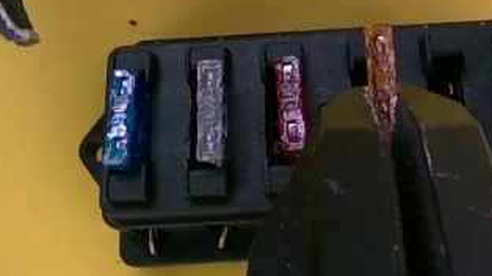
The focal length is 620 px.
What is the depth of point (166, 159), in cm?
12.6
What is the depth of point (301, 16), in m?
0.156
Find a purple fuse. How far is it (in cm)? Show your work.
Pixel: (210, 102)
Edge pixels: (210, 60), (210, 163)
Span in pixels = 163 - 60 = 103 px
True span ≈ 2.2 cm
Distance from the camera = focal length · true span / span in pixels = 620 · 2.2 / 103 = 13.2 cm
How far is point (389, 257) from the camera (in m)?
0.061
